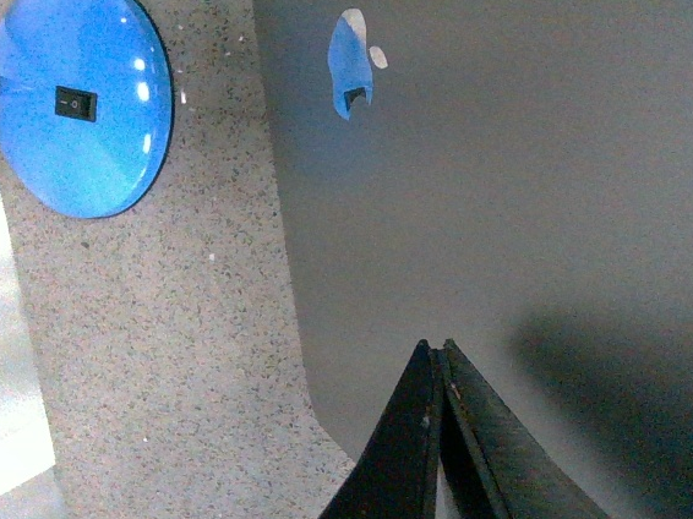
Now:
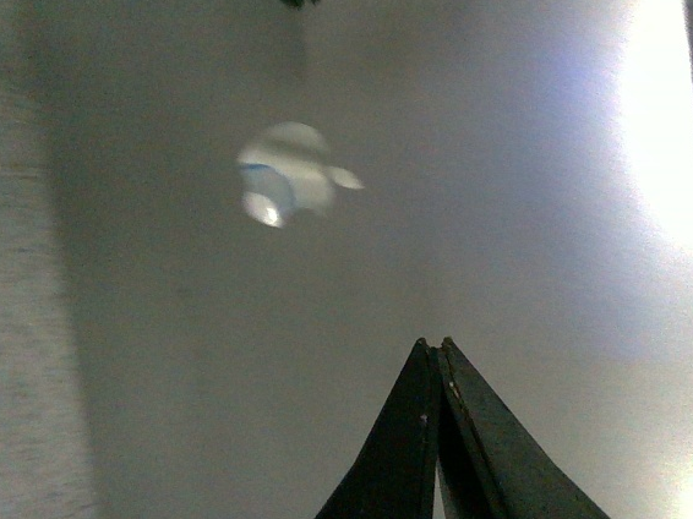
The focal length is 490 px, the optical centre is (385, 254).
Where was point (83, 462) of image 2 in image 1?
[284, 326]
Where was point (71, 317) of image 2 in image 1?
[276, 210]
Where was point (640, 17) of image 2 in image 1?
out of view
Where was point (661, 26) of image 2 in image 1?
out of view
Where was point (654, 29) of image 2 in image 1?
out of view
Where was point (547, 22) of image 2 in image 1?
out of view
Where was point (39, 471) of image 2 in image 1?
[246, 335]
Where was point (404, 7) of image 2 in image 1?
out of view
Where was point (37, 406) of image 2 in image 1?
[244, 284]
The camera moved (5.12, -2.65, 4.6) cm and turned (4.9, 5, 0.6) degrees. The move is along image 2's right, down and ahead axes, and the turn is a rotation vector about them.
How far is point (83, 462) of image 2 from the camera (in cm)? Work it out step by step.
Match in image 1: (284, 326)
Lens distortion: small
Corrected for the turn = (284, 326) rotated by (-4.9, -5, -0.6) degrees = (237, 373)
Shift in x = 237 - 83 = 154 px
Pixels from centre = 237 - 385 = -148 px
Depth = (focal length * move right - pixels from centre * move ahead) / shift = (490 * 5.12 - (-148) * 4.6) / 154 = (2508.8 - (-680.8)) / 154 = 3189.6 / 154 = 20.7 cm
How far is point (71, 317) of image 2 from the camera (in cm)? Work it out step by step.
Match in image 1: (276, 210)
Lens distortion: small
Corrected for the turn = (276, 210) rotated by (-4.9, -5, -0.6) degrees = (230, 253)
Shift in x = 230 - 71 = 159 px
Pixels from centre = 230 - 385 = -155 px
Depth = (focal length * move right - pixels from centre * move ahead) / shift = (490 * 5.12 - (-155) * 4.6) / 159 = (2508.8 - (-713)) / 159 = 3221.8 / 159 = 20.3 cm
